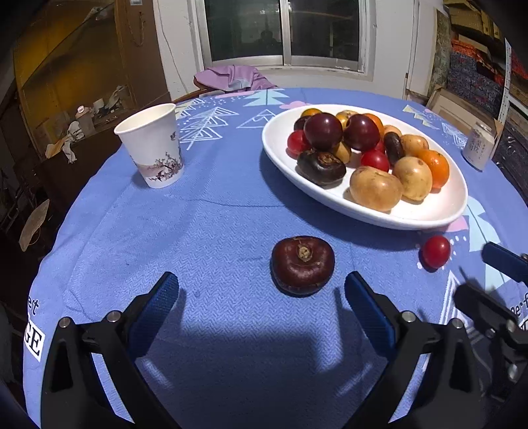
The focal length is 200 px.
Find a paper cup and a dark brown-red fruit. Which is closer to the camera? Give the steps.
Paper cup: at (155, 145), depth ≈ 17.6 cm
Dark brown-red fruit: at (302, 264), depth ≈ 11.9 cm
Comparison: 11.9 < 17.6
Closer: dark brown-red fruit
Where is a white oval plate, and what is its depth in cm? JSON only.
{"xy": [429, 208], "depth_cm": 15.5}
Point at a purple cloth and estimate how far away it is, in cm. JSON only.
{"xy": [231, 78], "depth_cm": 84.3}
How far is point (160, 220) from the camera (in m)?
0.178
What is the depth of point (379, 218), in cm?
11.9
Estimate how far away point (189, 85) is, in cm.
107.4
